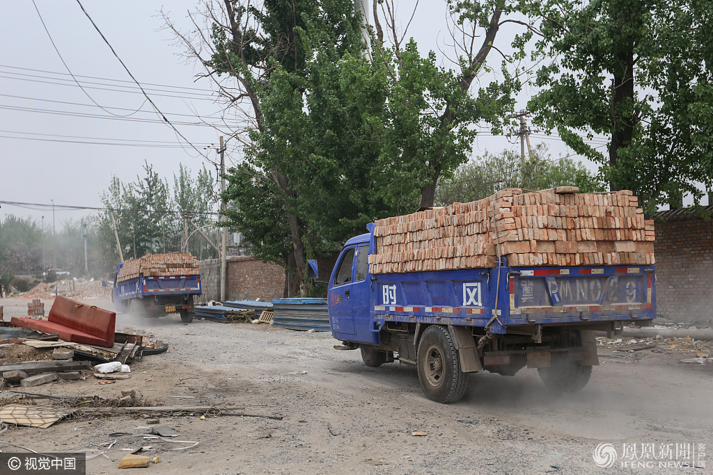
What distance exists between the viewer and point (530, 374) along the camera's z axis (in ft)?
30.7

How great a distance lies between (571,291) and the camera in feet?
21.5

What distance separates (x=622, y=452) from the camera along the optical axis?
16.4ft

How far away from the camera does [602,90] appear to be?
12.0m

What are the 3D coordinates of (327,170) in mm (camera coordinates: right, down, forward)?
(-897, -2075, 17734)

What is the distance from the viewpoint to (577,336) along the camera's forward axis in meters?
7.30

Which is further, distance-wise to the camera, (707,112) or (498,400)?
(707,112)

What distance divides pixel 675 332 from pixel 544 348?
7150 millimetres

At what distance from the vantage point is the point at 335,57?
64.8ft

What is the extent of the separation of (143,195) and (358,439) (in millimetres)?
52553

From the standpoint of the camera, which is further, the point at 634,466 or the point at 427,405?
the point at 427,405

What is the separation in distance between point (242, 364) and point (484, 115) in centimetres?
1042

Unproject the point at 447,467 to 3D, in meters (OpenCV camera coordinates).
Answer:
(0.75, 1.90, 4.71)

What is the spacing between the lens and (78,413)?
669cm

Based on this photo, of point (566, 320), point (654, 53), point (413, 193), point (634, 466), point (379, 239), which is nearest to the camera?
point (634, 466)

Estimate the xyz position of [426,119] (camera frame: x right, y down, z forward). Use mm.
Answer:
(2105, -3561, 17188)

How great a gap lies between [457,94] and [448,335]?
11.1 m

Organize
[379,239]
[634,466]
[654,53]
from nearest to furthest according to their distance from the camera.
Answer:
[634,466] → [379,239] → [654,53]

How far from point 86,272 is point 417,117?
6429cm

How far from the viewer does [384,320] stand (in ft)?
28.9

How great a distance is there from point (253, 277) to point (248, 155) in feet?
30.0

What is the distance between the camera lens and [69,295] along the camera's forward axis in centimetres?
4853

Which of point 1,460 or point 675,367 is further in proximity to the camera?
point 675,367
